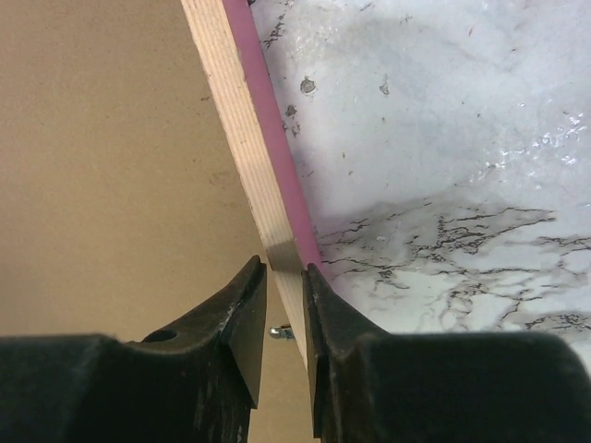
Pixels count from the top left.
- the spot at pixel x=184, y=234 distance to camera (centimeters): 18
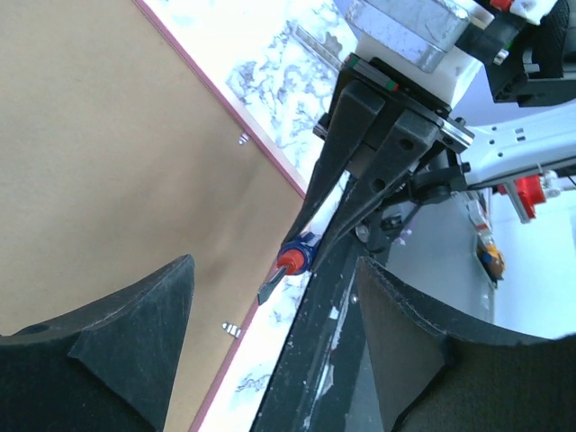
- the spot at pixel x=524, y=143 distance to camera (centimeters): 40
